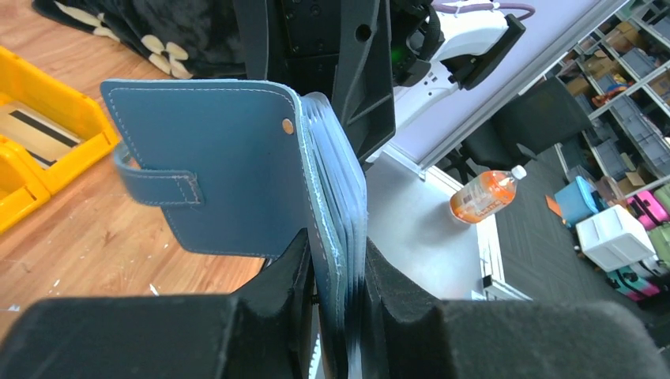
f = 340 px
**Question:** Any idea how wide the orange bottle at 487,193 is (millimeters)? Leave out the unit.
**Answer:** 102

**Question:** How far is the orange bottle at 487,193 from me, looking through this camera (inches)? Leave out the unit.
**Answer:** 33.4

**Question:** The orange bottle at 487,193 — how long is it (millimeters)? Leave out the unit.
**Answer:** 206

